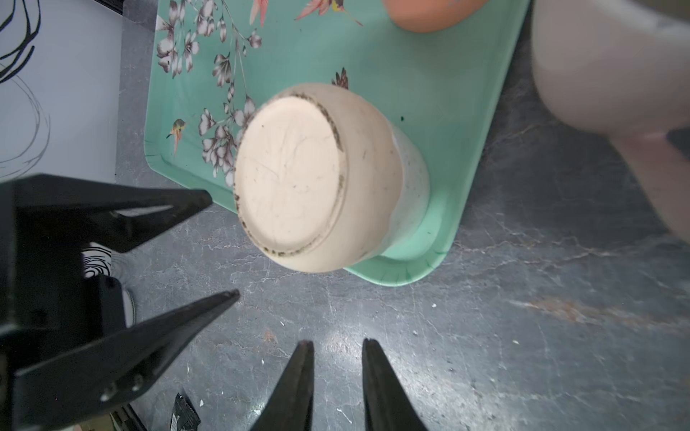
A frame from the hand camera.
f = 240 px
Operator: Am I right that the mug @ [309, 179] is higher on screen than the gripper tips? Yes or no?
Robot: Yes.
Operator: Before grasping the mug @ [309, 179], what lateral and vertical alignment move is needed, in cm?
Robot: left 1.3; up 5.6
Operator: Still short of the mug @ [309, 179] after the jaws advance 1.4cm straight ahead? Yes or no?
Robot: Yes.
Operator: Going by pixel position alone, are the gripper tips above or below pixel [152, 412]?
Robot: Above.
